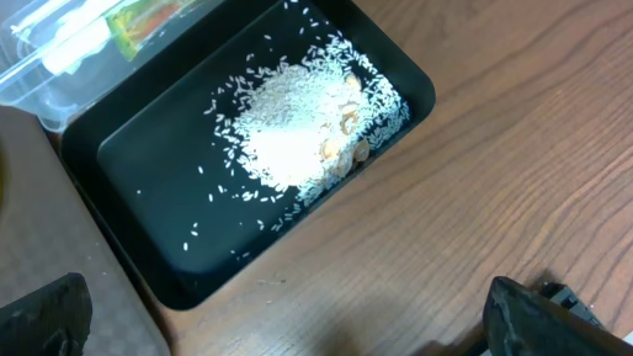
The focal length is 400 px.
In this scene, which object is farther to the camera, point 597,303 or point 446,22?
point 446,22

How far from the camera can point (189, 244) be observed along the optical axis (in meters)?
0.34

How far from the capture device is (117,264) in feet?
1.08

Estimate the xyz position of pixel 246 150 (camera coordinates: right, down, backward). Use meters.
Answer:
(-0.061, -0.024, -0.346)

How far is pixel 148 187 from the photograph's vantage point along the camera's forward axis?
0.34m

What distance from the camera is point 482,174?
1.121ft

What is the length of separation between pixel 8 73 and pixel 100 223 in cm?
14.2

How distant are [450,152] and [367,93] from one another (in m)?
0.09

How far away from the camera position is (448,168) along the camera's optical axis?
34.3 cm

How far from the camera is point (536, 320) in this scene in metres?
0.08

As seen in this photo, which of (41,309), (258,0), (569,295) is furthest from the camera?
(258,0)

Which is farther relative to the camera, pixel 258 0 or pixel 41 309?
pixel 258 0

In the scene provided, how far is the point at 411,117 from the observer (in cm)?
34.7

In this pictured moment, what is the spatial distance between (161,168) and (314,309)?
0.585 feet

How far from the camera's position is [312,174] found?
0.34 m

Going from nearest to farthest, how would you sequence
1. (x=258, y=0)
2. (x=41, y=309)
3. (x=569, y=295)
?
(x=41, y=309) → (x=569, y=295) → (x=258, y=0)

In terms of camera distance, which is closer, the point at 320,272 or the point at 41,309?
the point at 41,309

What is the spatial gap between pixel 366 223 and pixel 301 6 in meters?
0.21

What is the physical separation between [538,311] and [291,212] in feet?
0.87

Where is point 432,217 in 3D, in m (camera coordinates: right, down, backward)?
(0.094, 0.032, -0.337)

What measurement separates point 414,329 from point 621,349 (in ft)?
0.90

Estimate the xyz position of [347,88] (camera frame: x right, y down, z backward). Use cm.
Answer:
(2.7, -7.9, -35.2)

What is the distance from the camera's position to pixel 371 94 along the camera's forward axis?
350mm
